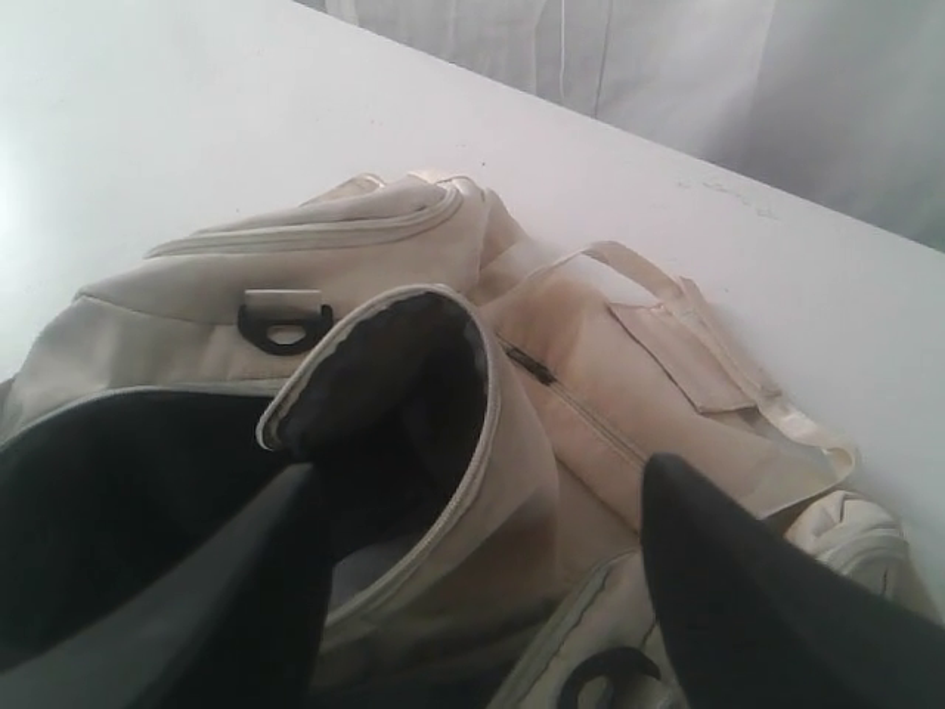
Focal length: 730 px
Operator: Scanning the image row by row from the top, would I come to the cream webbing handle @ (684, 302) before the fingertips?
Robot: yes
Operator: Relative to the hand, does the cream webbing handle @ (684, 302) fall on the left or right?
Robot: right
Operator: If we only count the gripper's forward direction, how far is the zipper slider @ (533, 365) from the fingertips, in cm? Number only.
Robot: 35.7
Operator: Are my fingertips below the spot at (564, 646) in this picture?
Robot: no
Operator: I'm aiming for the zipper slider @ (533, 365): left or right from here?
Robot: right
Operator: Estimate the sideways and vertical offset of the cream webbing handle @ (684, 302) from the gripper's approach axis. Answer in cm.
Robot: right: 16.0, then down: 9.7
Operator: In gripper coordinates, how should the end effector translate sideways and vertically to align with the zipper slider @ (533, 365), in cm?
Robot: right: 4.6, then down: 12.6
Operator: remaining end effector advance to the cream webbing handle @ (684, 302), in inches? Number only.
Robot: 16.0
